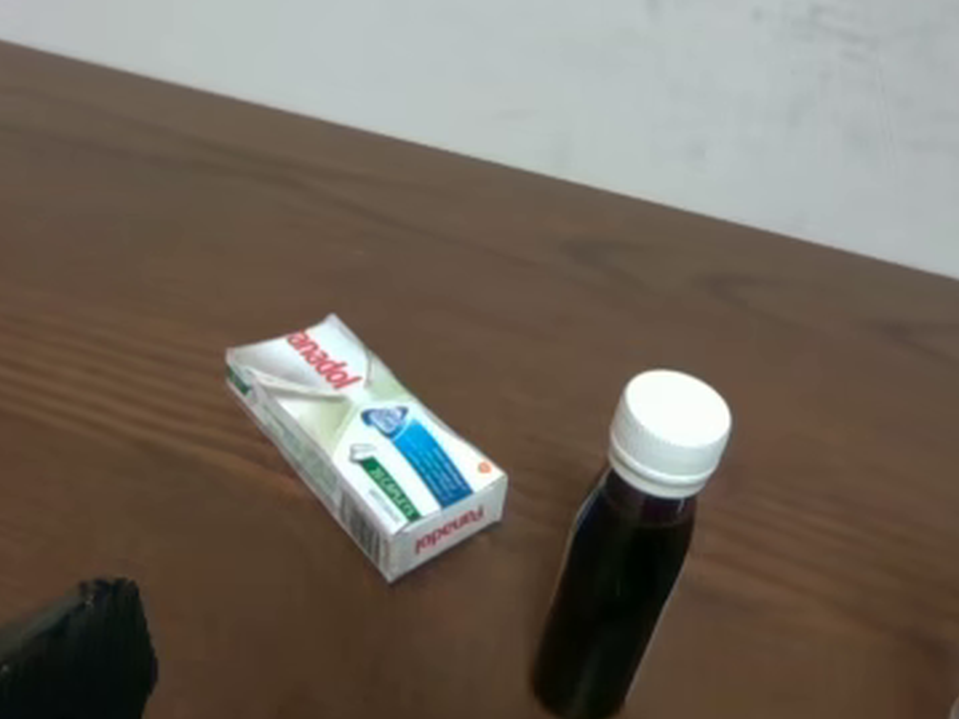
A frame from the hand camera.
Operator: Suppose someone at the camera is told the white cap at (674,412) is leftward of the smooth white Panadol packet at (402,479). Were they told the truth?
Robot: No
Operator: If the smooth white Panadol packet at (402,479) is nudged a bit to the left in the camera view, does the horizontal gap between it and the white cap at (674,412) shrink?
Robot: No
